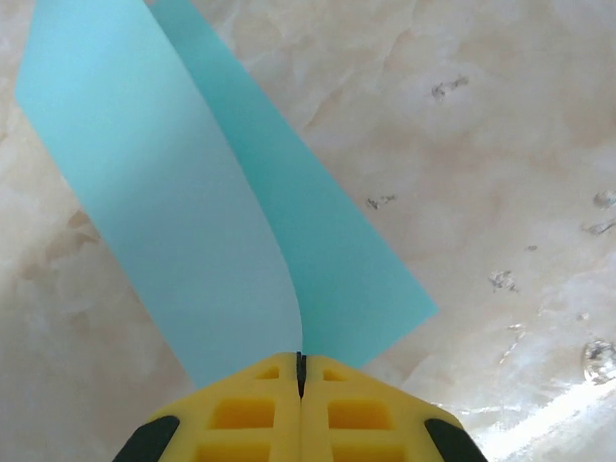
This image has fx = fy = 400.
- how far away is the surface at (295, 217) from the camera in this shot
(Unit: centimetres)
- 16.6 cm
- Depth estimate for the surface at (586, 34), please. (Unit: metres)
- 0.151 m
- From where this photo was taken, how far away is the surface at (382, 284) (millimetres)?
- 156 mm
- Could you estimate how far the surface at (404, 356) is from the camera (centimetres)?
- 15.1 cm
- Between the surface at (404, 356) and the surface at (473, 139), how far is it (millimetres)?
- 88 mm
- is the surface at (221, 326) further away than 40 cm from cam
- nope
